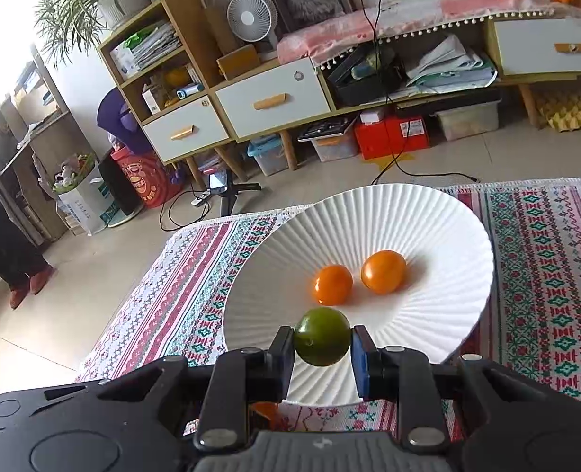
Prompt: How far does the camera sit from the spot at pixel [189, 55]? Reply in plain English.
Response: Relative to the camera, the spot at pixel [189, 55] sits at a depth of 1.054 metres.

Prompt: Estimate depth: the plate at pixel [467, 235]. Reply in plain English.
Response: The distance from the camera to the plate at pixel [467, 235] is 0.230 metres.

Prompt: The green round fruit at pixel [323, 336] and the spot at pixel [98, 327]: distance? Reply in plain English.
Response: The distance from the green round fruit at pixel [323, 336] to the spot at pixel [98, 327] is 1.221 metres.

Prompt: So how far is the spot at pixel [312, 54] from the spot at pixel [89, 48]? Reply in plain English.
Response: distance from the spot at pixel [312, 54] to the spot at pixel [89, 48] is roughly 1.080 metres

